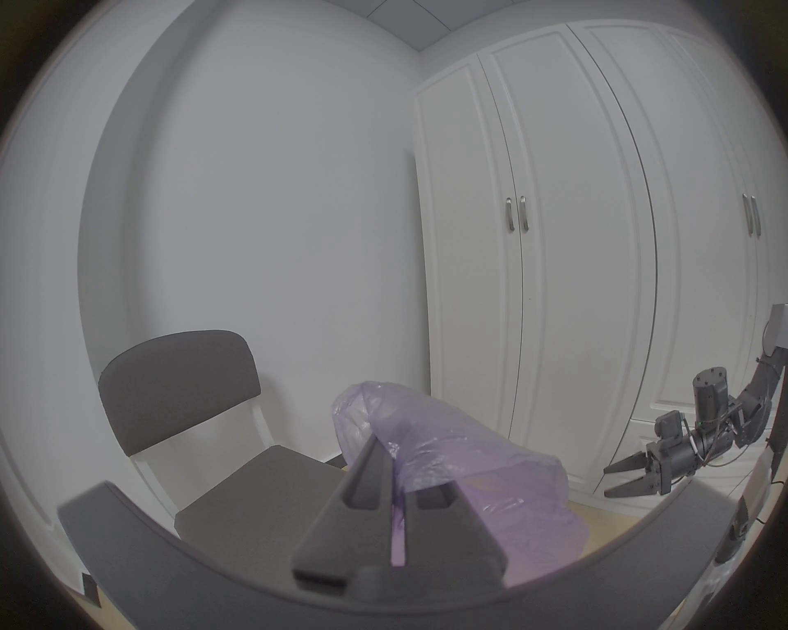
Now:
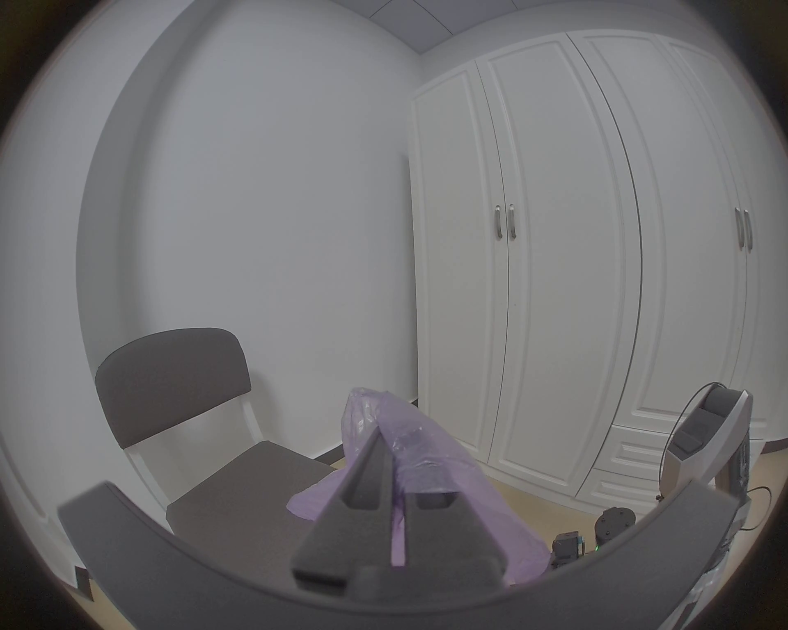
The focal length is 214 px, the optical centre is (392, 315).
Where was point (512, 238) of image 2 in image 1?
[525, 230]
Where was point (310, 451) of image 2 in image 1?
[322, 455]
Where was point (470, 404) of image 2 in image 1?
[485, 402]
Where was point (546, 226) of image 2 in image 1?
[558, 217]
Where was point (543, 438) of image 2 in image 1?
[561, 435]
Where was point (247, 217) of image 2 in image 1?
[252, 217]
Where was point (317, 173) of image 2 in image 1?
[322, 171]
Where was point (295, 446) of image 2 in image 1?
[307, 449]
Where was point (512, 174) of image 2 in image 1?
[521, 166]
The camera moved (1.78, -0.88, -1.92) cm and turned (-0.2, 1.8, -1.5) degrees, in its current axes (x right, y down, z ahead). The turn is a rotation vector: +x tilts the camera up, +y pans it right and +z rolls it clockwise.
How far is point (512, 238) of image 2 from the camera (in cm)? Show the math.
Match in image 1: (525, 230)
Lens distortion: too large to triangulate
Depth ~ 59.8 cm
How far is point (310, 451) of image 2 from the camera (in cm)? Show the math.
Match in image 1: (322, 455)
Lens distortion: too large to triangulate
Depth ~ 82.9 cm
